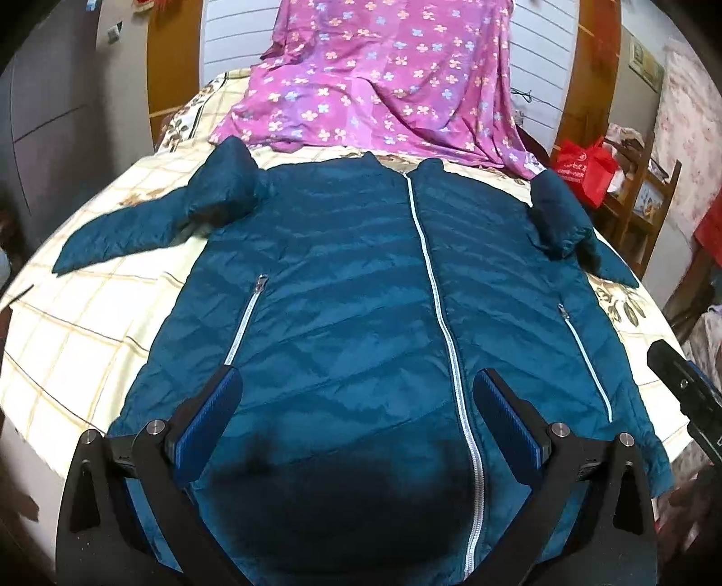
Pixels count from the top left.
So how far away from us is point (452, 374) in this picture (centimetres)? 19.1
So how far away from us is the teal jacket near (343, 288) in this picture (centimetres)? 25.2
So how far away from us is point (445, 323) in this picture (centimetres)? 23.4
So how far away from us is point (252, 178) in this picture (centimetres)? 32.4
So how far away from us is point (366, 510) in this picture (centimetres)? 12.2
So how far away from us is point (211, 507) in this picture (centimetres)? 10.8
